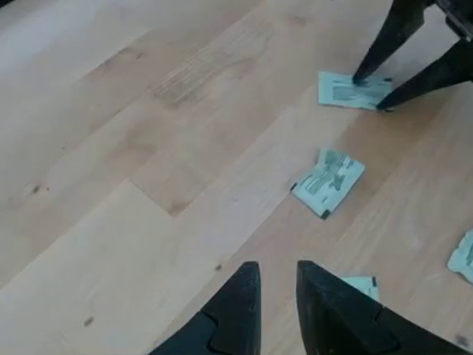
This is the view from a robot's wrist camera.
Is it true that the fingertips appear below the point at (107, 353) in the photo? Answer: no
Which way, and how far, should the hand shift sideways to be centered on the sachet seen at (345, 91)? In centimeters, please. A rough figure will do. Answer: 8 cm to the right
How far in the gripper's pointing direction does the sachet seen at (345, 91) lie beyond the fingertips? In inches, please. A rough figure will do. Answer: ~9 in
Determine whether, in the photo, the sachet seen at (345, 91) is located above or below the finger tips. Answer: above
